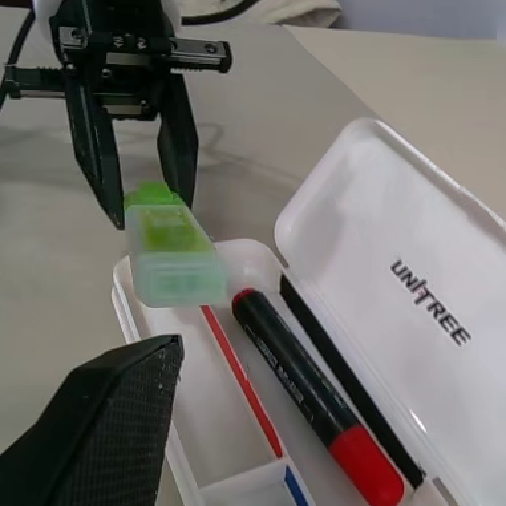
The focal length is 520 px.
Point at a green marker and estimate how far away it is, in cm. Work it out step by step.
Position in the image: (177, 270)
Edges: (129, 251), (209, 239)
Apparent size = sqrt((209 - 129)^2 + (251 - 239)^2) = 81 px
Real size: about 3.1 cm
Distance = focal length * real size / apparent size = 520 * 3.1 / 81 = 19.9 cm
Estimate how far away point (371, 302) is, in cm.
25.6
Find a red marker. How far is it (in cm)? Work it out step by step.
Position in the image: (328, 413)
Edges: (302, 411), (334, 387)
Apparent size = sqrt((334 - 302)^2 + (411 - 387)^2) = 40 px
Real size: about 1.8 cm
Distance = focal length * real size / apparent size = 520 * 1.8 / 40 = 23.4 cm
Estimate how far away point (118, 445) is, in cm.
7.1
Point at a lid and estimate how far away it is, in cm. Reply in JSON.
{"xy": [430, 296], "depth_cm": 23.3}
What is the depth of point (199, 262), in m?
0.20
